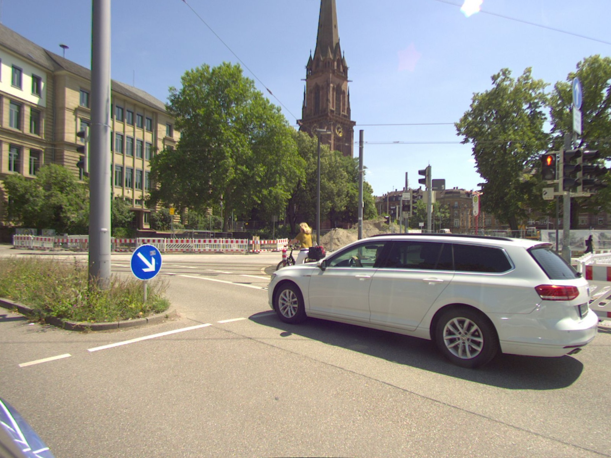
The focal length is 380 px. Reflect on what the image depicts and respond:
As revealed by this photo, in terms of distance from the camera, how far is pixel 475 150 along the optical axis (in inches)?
1756

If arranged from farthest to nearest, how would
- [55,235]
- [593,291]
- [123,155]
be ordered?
[123,155] > [55,235] > [593,291]

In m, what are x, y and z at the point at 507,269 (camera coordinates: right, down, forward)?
(2.12, 0.41, 3.96)

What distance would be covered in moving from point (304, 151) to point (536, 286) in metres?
50.3

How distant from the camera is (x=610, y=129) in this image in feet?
128

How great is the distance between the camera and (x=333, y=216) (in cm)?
7963

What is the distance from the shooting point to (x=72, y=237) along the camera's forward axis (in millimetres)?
33615

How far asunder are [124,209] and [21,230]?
10.3m

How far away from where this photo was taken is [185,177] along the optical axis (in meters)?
41.0

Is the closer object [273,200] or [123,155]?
[273,200]

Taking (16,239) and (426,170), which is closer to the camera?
(426,170)

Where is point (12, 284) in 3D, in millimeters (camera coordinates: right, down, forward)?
(-6289, 1152, 8291)

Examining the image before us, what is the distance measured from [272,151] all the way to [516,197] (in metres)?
28.9

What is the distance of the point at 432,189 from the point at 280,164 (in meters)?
36.4

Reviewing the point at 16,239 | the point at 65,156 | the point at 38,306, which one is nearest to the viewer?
the point at 38,306

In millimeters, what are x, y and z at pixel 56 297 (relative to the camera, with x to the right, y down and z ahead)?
(-4635, 1237, 7184)

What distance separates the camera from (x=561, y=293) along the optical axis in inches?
141

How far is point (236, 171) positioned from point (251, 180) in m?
3.02

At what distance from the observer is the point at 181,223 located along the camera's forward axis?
66474 mm

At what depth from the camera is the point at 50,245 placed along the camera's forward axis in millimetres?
30512

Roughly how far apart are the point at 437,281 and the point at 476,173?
46.6 m

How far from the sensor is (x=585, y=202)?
41.2 m

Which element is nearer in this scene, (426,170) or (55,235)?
(426,170)
